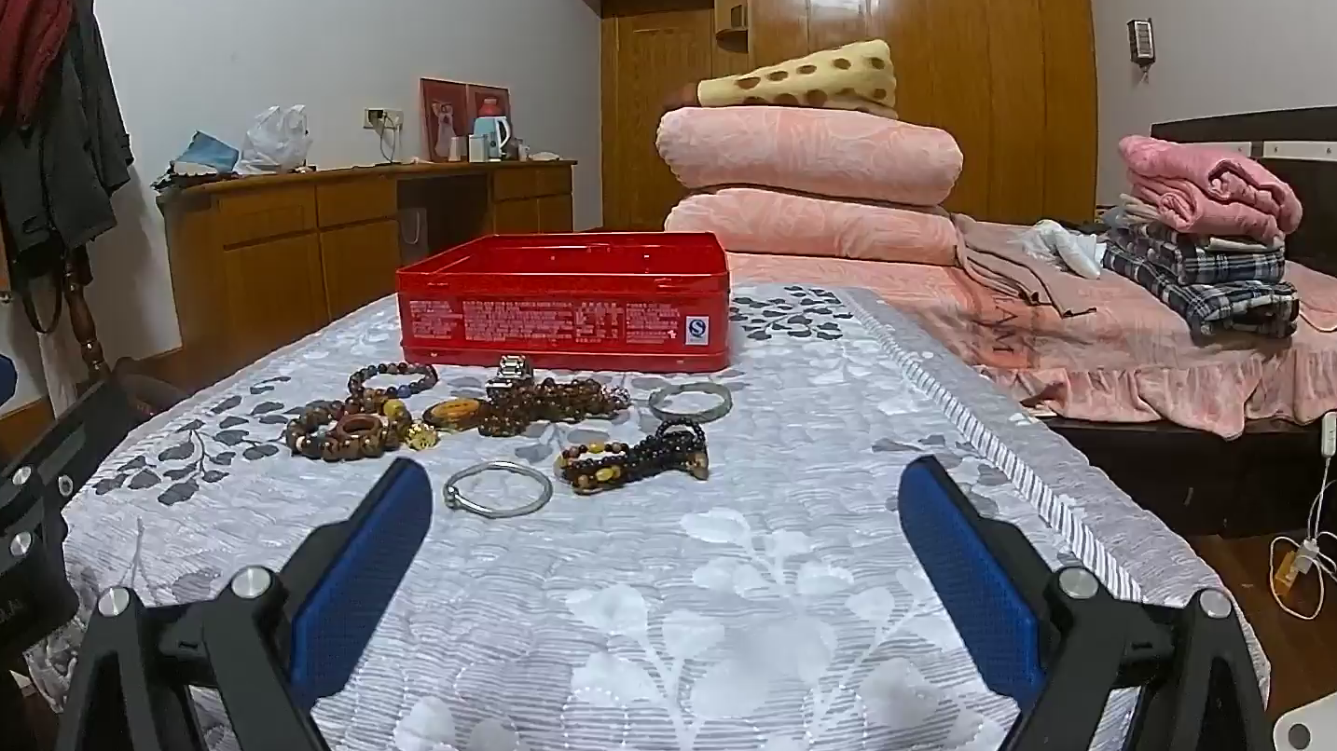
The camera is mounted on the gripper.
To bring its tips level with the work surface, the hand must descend 2.7 inches.
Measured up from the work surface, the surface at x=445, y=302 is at 1.8 inches.
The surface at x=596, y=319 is 1.3 inches above the work surface.
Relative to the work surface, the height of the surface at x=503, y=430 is 0.0 inches.
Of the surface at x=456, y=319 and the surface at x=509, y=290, the surface at x=509, y=290 is higher.
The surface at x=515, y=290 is 2.1 inches above the work surface.
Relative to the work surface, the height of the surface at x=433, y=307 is 1.6 inches.
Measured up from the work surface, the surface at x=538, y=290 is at 2.1 inches.
